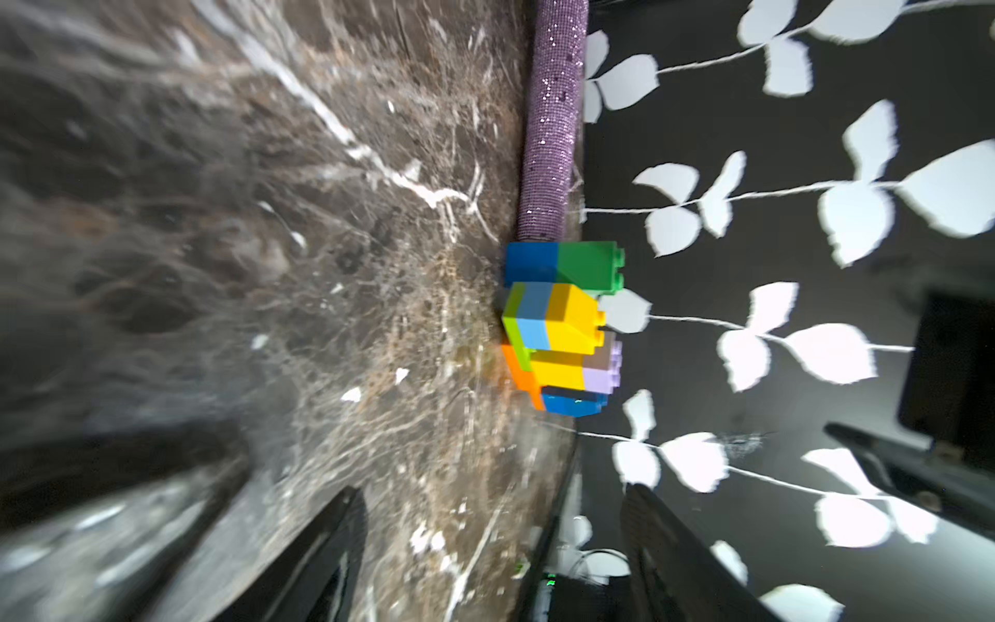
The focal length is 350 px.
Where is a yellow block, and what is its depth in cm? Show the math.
Pixel: (575, 318)
Opposite edges: (572, 352), (578, 288)
Size in pixels = √((578 - 572)² + (352 - 288)²) = 64 px
True size ≈ 4.1 cm
Distance = focal length · true size / size in pixels = 350 · 4.1 / 64 = 22.4 cm
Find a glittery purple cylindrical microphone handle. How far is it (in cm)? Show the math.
Pixel: (561, 22)
Opposite edges: (528, 118), (576, 122)
Size in pixels = √((576 - 528)² + (122 - 118)²) = 48 px
True size ≈ 3.7 cm
Distance = focal length · true size / size in pixels = 350 · 3.7 / 48 = 27.0 cm
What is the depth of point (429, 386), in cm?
17.4
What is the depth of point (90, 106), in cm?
6.4
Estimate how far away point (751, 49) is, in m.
0.518
